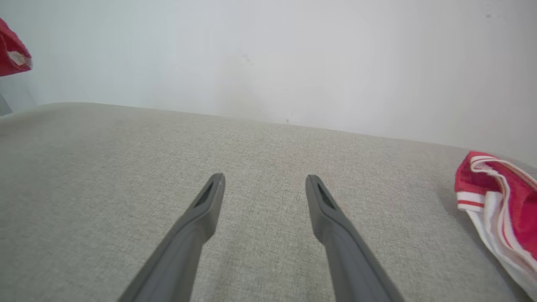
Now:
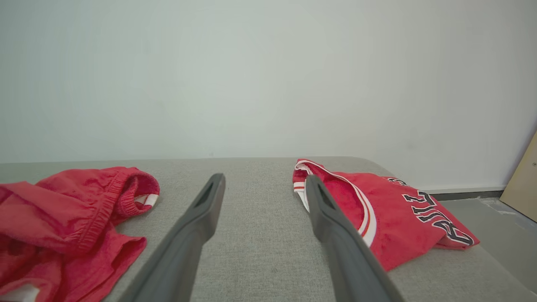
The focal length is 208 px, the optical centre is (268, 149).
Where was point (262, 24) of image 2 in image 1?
out of view
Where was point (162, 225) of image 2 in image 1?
[244, 222]
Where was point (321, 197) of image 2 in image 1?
on the gripper
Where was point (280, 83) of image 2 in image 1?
[397, 33]
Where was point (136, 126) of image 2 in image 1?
[210, 78]
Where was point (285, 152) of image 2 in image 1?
[379, 129]
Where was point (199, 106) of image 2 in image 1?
[282, 58]
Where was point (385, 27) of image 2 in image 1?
out of view
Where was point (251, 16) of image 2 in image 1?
out of view
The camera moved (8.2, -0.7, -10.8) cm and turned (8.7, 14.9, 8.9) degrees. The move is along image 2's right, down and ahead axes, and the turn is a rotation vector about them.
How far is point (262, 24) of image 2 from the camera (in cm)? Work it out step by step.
In image 1: out of view, so can't triangulate
Estimated depth ≈ 58.4 cm
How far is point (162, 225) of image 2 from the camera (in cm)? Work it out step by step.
In image 1: (244, 222)
Lens distortion: small
With the camera's turn undone = (244, 222) rotated by (-8.7, -14.9, -8.9) degrees = (199, 274)
Disparity in y = 274 - 225 = 49 px
Pixels from centre = 274 - 149 = 125 px
Depth = (focal length · move down - pixels from centre · move ahead) / disparity = (208 · (-0.7) - 125 · (-10.8)) / 49 = (-145.6 - (-1350)) / 49 = 1204.4 / 49 = 24.6 cm
